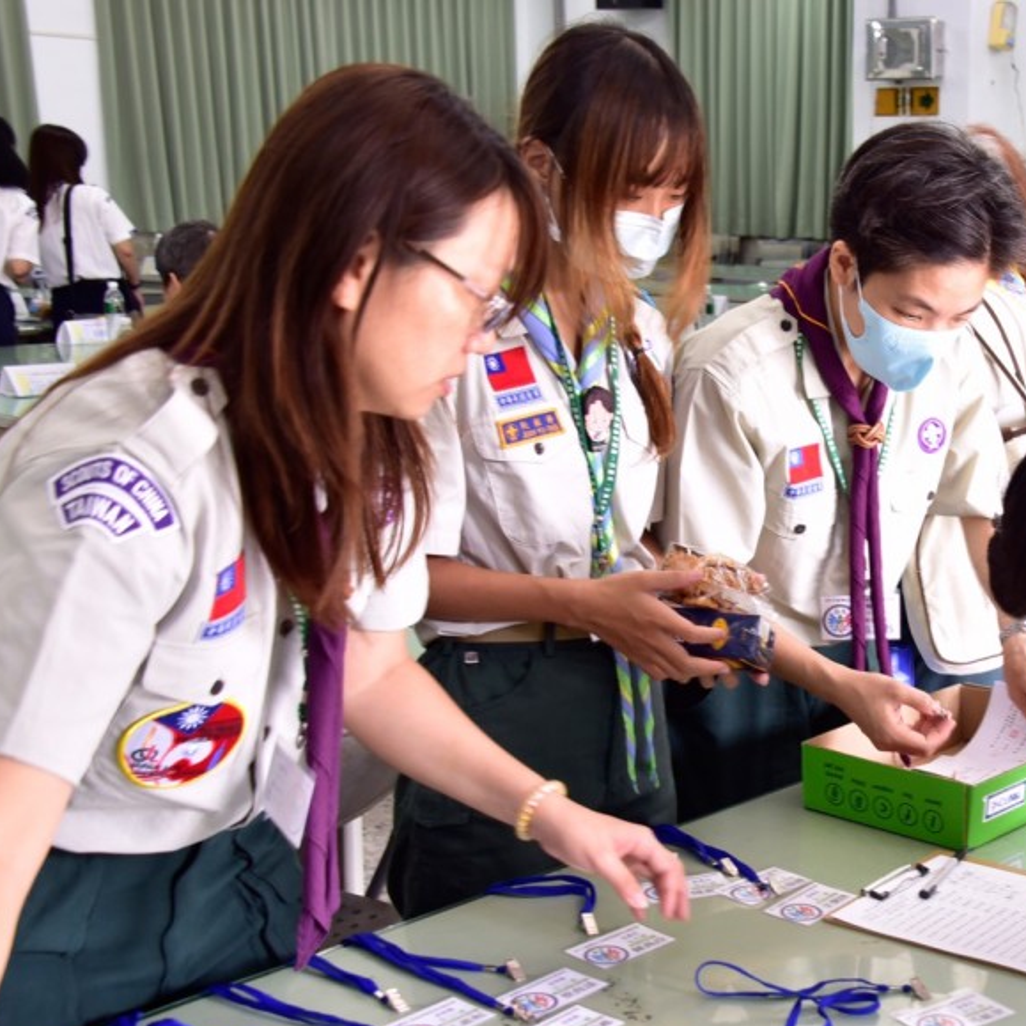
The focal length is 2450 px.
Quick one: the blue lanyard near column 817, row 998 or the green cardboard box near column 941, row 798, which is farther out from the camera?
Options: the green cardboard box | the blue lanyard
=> the green cardboard box
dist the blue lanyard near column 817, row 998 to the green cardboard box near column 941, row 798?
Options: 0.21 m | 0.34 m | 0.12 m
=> 0.34 m
